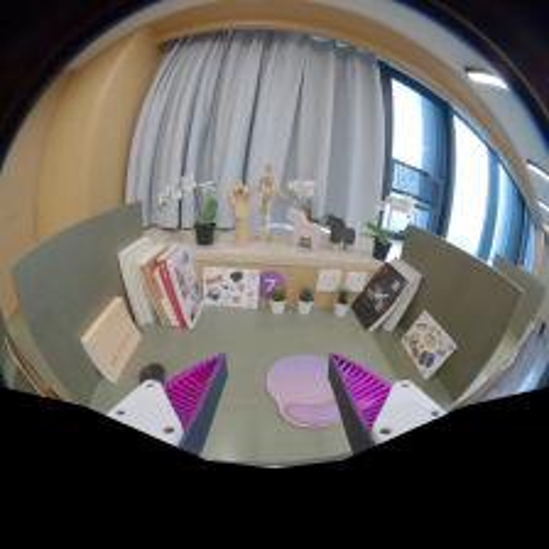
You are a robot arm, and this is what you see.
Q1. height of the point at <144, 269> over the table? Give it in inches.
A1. 8.6

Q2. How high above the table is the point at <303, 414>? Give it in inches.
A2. 0.7

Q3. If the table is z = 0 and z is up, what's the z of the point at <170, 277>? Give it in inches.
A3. 7.6

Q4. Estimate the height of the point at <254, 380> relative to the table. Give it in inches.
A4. 0.0

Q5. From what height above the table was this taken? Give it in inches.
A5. 18.7

